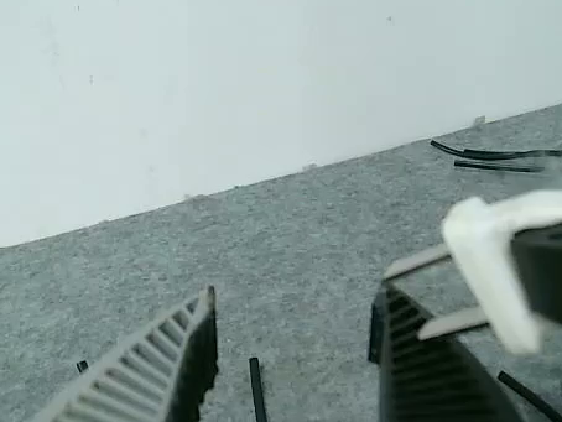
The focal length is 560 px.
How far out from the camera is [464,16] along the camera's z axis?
0.535 meters

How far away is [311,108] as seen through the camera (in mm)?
521

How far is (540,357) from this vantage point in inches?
12.84

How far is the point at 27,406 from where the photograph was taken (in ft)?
1.049

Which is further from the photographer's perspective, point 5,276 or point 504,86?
point 504,86

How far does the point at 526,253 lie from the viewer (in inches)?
2.87

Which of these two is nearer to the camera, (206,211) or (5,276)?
(5,276)

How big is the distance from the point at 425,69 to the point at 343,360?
1.075 feet

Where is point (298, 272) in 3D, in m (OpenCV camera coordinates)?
(0.013, 0.046, 0.413)

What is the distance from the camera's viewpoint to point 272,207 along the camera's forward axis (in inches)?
19.72

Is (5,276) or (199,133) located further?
(199,133)

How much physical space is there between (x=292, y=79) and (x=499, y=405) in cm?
43.7

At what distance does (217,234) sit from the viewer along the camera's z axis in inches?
18.43

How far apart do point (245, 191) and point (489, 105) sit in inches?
10.96

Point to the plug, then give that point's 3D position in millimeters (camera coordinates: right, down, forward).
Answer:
[487, 261], at (30, 7, 82)

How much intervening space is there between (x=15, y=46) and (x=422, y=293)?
344mm

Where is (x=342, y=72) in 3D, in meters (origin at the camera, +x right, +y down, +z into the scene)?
(0.057, -0.128, 0.515)

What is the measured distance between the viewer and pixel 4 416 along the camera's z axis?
314 millimetres
